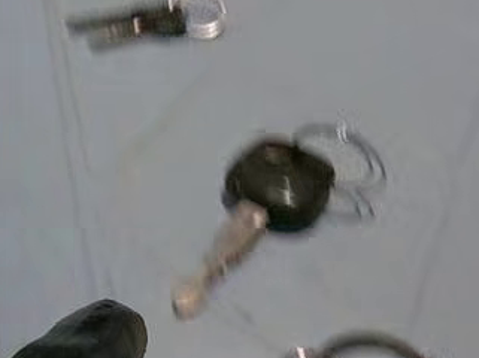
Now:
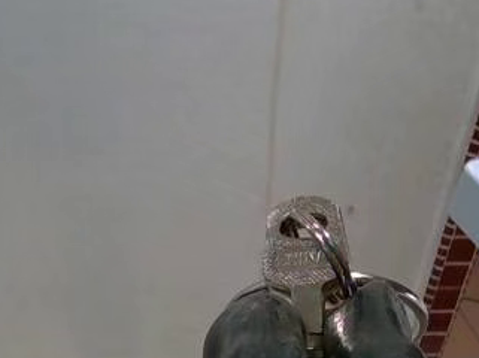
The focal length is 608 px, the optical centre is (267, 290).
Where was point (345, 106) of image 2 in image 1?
out of view
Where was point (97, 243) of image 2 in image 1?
out of view
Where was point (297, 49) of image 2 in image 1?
out of view
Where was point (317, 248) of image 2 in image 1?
moved
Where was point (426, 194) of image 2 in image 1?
out of view
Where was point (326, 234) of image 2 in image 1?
moved
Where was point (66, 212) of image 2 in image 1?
out of view
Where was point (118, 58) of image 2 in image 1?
out of view
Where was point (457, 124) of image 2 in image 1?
out of view
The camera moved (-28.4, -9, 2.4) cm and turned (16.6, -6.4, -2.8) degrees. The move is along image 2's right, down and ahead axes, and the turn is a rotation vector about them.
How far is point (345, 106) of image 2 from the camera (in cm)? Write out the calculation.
In image 1: out of view, so can't triangulate
Depth ~ 86.8 cm
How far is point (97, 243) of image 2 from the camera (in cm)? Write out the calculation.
In image 1: out of view, so can't triangulate
Depth ~ 93.2 cm
